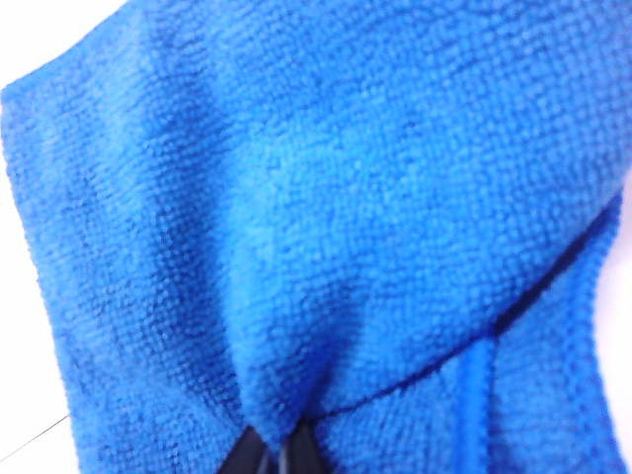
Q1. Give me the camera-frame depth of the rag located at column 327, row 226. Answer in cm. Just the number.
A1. 8.8

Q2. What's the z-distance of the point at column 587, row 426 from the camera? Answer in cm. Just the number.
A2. 7.7

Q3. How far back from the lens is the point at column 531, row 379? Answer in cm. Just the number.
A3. 8.5

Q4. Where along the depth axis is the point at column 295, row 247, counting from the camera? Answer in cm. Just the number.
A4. 8.9

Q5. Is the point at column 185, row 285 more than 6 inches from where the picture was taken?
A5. No.

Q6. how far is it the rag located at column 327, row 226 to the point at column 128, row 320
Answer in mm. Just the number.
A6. 51

